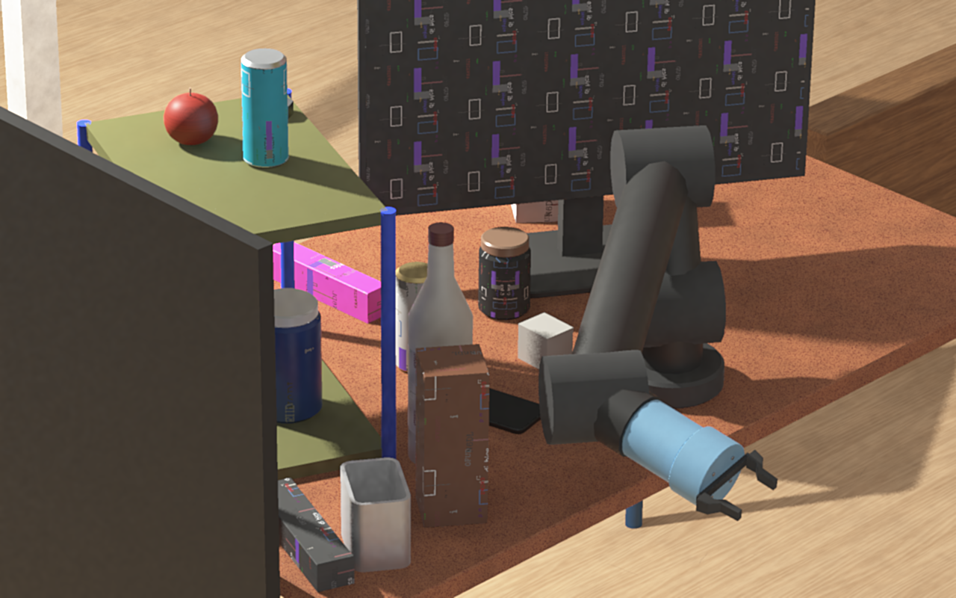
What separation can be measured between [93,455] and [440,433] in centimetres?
39.6

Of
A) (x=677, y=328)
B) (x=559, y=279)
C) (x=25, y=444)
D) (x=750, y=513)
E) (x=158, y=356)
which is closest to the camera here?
(x=158, y=356)

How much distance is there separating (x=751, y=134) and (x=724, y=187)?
24.9 centimetres

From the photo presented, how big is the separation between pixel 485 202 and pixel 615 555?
3.838 ft

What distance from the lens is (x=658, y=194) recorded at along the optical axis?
411.0 centimetres

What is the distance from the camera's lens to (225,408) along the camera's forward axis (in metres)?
3.558

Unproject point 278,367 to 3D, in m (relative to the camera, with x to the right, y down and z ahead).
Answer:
(-0.237, 0.081, 4.070)

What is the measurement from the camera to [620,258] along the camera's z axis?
158.31 inches

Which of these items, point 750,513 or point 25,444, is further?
point 750,513

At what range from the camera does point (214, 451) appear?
3598 millimetres

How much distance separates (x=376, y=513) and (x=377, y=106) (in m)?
0.715

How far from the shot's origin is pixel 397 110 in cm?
435.7

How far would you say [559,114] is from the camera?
4414 millimetres

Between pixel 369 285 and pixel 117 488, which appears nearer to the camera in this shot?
pixel 117 488

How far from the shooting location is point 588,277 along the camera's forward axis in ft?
14.669

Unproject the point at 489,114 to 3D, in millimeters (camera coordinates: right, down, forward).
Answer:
(15, -236, 4390)

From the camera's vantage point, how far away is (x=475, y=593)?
5366mm
